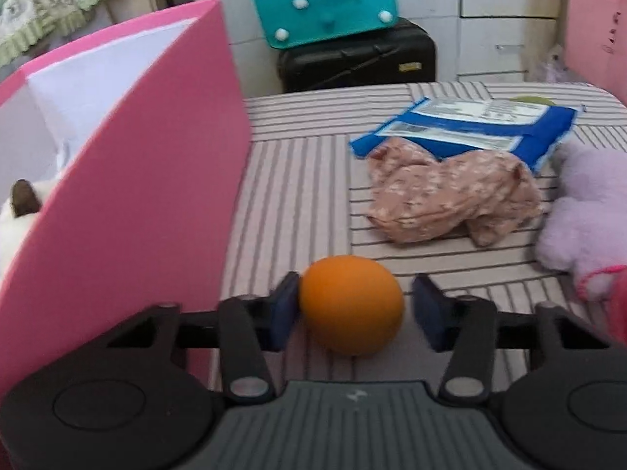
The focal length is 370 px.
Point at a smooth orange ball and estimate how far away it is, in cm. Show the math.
Position in the image: (351, 299)
Edge pixels: (300, 305), (403, 305)
Span in the image = 403 - 300 = 103 px
Physical span ≈ 3.9 cm
Distance from the camera = focal length * physical span / span in the image = 370 * 3.9 / 103 = 14.0 cm
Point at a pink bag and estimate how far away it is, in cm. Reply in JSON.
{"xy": [615, 40], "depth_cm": 61.2}
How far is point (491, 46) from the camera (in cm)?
98.0
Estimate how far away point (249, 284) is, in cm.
17.7
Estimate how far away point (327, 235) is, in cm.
19.8
